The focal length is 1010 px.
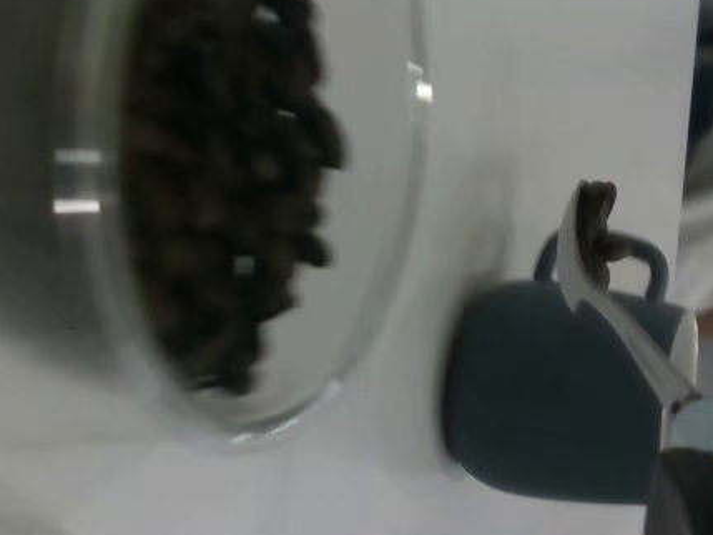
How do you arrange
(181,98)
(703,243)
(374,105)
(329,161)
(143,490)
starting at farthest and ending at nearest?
(703,243) → (374,105) → (143,490) → (329,161) → (181,98)

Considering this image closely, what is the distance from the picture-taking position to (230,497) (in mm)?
293

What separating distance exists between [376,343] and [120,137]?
250 mm

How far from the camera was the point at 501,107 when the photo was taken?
1.576 ft

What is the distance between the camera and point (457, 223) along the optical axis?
44.1 centimetres

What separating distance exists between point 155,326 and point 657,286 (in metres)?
0.346

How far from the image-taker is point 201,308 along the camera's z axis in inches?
5.82

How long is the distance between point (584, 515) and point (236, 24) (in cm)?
61.2

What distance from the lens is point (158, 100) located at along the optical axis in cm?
13.7

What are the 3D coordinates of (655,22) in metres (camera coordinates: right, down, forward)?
(0.226, -0.186, 0.777)

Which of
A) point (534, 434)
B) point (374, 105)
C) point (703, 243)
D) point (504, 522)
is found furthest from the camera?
point (703, 243)

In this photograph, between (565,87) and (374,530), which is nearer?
(374,530)

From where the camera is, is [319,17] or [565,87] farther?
[565,87]

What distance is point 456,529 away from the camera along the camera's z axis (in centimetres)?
46.8

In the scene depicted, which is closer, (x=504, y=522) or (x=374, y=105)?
(x=374, y=105)

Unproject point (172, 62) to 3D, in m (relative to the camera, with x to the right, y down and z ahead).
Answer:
(-0.025, -0.028, 0.138)

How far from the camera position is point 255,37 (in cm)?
15.7

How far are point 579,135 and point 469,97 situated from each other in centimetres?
18.8

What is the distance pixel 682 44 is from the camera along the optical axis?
0.882 meters

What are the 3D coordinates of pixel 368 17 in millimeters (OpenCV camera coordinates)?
(4, -86, 351)

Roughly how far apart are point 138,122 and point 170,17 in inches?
0.60

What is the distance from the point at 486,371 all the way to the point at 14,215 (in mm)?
249

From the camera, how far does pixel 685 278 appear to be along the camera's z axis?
1073 millimetres
